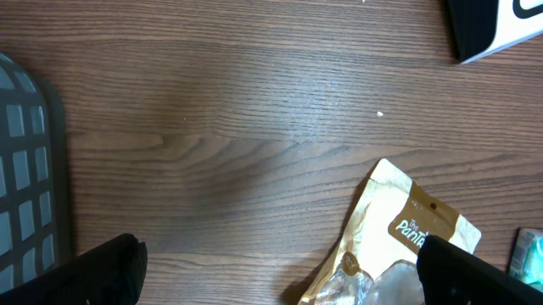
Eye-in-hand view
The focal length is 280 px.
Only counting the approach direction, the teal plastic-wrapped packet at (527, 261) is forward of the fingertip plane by 14.6 cm.
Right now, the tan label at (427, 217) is 25.3 cm from the gripper tips.
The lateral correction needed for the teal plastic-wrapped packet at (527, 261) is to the right.
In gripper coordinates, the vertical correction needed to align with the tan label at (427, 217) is 11.4 cm down.
